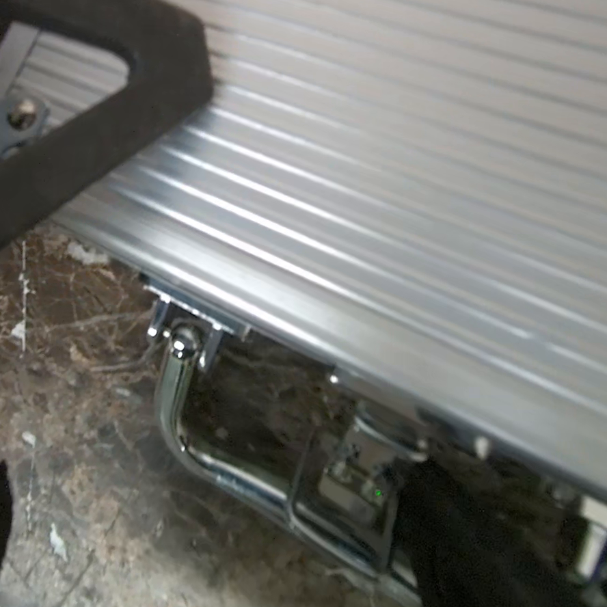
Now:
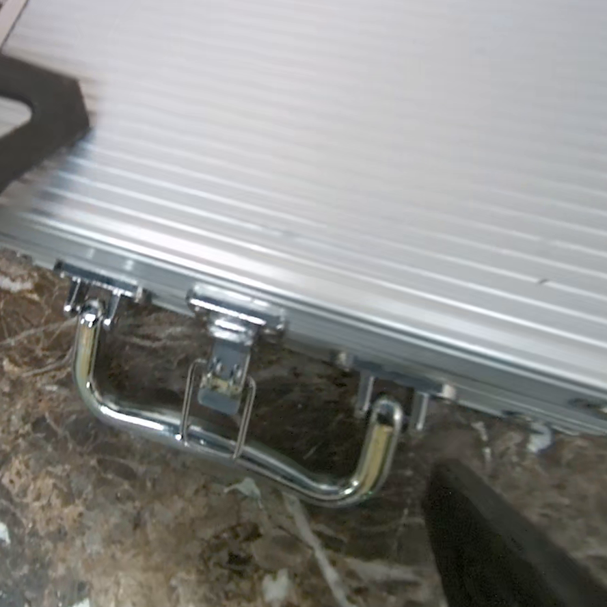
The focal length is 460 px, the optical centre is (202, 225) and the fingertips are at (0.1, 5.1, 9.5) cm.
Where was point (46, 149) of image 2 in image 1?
[145, 136]
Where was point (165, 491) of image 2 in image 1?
[251, 552]
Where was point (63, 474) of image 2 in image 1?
[130, 499]
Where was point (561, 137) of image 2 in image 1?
out of view
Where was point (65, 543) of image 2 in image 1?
[128, 580]
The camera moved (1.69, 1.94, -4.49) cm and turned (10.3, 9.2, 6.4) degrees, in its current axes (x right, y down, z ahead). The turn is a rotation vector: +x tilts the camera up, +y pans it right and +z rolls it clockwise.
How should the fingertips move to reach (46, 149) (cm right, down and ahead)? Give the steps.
In image 1: (145, 136)
Lens distortion: small
Corrected for the turn = (145, 136) rotated by (-10.3, -9.2, -6.4) degrees = (64, 229)
Disparity in y = 229 - 149 = 80 px
Pixels from centre = 229 - 225 = 4 px
Depth = (focal length · move down - pixels from centre · move ahead) / disparity = (460 · 1.94 - 4 · (-4.49)) / 80 = (892.4 - (-17.96)) / 80 = 910.36 / 80 = 11.4 cm
Right of the camera = (x - centre x) · depth / focal length = (46 - 202) · 11.4 / 460 = -3.9 cm
Down from the camera = (y - centre y) · depth / focal length = (149 - 225) · 11.4 / 460 = -1.9 cm
Offset = (right, down, depth) - fingertips = (-3.9, -1.9, 11.4) - (0.1, 5.1, 9.5) = (-4.0, -7.0, 1.9) cm
Between the fingers? no
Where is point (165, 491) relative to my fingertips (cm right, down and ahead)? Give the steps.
In image 1: (251, 552)
Lens distortion: small
Corrected for the turn = (251, 552) rotated by (-10.3, -9.2, -6.4) degrees = (226, 686)
Disparity in y = 686 - 491 = 195 px
Pixels from centre = 686 - 225 = 461 px
Depth = (focal length · move down - pixels from centre · move ahead) / disparity = (460 · 1.94 - 461 · (-4.49)) / 195 = (892.4 - (-2069.89)) / 195 = 2962.29 / 195 = 15.2 cm
Right of the camera ≈ -1.2 cm
Down from the camera ≈ 8.2 cm
Offset = (right, down, depth) - fingertips = (-1.2, 8.2, 15.2) - (0.1, 5.1, 9.5) = (-1.3, 3.1, 5.7) cm
Between the fingers? no
